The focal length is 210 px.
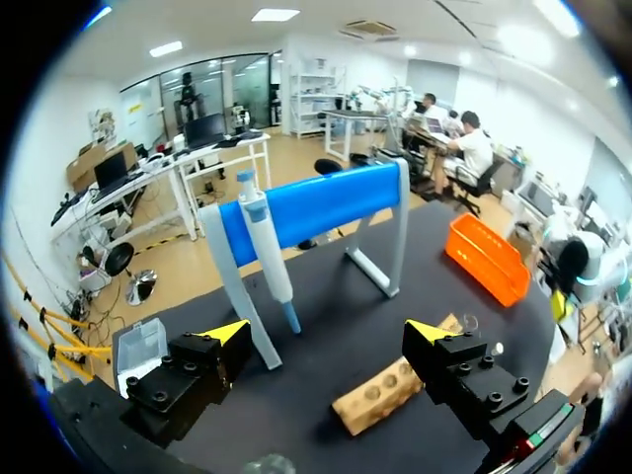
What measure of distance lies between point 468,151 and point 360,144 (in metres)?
2.493

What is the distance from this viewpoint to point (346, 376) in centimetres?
31.0

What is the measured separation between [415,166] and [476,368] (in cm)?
285.3

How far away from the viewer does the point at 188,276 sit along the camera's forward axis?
1.357 metres

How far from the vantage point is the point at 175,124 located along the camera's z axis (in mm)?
3474

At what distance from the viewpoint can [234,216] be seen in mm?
194

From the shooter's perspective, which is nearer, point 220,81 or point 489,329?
point 489,329

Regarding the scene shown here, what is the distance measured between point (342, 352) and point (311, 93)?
480.4 centimetres

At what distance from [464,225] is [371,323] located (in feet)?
1.455

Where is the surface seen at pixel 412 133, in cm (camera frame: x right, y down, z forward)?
(97.3, -128.6, 198.3)

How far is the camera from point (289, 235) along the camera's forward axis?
23.7 centimetres

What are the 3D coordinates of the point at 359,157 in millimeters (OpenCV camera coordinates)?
(439, -1172, 2539)

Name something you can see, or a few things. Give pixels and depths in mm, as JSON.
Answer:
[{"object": "white hanging pipette", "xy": [265, 248], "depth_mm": 193}]

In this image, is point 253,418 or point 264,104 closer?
point 253,418

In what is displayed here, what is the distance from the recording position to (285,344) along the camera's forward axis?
1.150 feet

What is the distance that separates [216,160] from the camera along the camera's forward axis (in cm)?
237.1

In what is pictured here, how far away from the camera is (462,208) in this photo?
2249 millimetres

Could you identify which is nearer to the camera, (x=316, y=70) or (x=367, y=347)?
(x=367, y=347)
